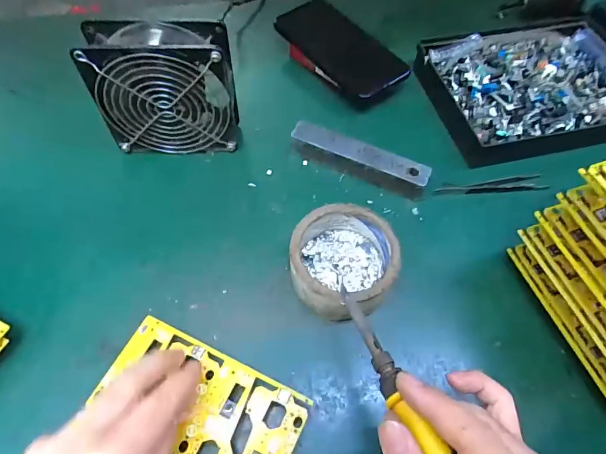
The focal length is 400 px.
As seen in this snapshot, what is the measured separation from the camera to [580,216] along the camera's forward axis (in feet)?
0.859

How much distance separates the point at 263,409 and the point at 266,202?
7.32 inches

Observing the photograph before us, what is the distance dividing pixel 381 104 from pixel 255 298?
272 millimetres

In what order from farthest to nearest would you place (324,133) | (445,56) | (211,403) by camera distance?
1. (445,56)
2. (324,133)
3. (211,403)

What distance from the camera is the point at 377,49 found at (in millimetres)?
442

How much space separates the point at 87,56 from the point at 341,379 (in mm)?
318

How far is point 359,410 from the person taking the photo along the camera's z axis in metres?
0.291

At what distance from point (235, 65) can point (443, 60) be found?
0.811 ft

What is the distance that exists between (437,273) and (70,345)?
1.004 ft

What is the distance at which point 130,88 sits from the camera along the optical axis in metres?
0.339

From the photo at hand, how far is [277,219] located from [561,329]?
25.0cm

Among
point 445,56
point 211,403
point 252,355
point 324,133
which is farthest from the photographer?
point 445,56

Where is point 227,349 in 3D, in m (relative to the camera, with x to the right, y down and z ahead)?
(-0.059, 0.096, 0.312)

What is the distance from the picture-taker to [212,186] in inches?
15.51

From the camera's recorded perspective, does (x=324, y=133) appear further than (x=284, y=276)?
Yes

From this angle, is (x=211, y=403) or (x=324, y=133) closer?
(x=211, y=403)

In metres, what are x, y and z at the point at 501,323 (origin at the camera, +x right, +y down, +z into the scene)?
(0.166, 0.081, 0.335)

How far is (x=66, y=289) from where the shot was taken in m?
0.328

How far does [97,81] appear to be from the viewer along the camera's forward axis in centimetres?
33.2

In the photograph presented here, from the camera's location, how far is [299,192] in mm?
391

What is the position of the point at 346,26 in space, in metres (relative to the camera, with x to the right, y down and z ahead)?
(0.048, -0.224, 0.447)

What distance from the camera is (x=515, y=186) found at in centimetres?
39.9

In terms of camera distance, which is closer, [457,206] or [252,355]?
[252,355]
